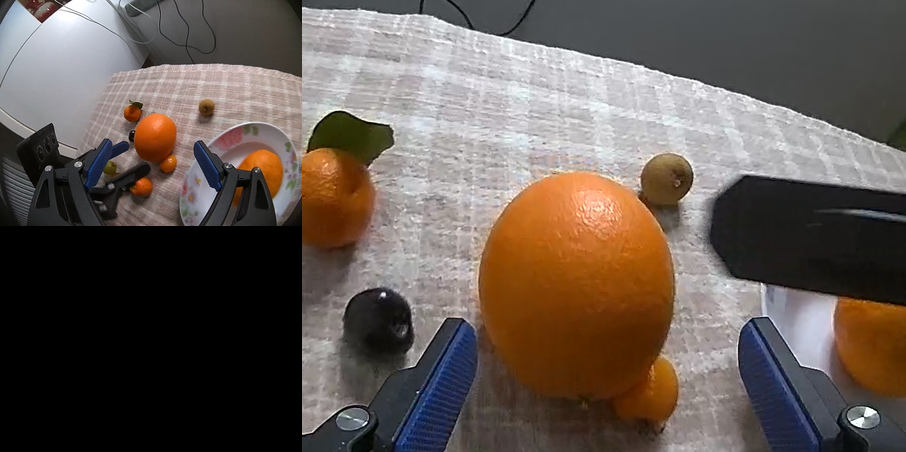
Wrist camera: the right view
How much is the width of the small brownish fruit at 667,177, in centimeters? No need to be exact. Around 3 centimeters, I'd say.
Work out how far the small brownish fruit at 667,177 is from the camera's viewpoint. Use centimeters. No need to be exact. I'd estimate 23 centimeters.
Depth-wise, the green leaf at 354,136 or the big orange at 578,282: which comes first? That's the big orange.
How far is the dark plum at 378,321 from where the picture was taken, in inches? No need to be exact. 5 inches.
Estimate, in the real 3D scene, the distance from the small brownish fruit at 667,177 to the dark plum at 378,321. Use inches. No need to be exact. They're about 6 inches apart.
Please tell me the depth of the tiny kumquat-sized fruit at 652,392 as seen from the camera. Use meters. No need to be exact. 0.15 meters from the camera.
